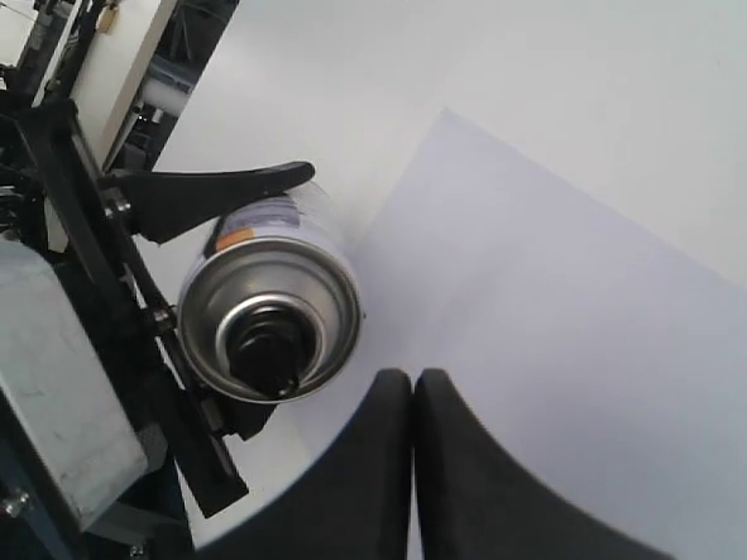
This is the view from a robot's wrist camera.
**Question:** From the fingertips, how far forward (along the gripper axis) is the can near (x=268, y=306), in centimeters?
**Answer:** About 6.5 centimeters.

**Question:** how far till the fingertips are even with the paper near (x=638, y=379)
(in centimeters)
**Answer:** Roughly 9.7 centimeters ahead of the tips.

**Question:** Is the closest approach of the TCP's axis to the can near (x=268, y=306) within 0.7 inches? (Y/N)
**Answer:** N

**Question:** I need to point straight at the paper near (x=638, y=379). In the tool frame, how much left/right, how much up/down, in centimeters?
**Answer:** In the gripper frame, pointing the fingers straight at the paper near (x=638, y=379) calls for a shift of 8.4 centimeters to the right and 4.0 centimeters down.

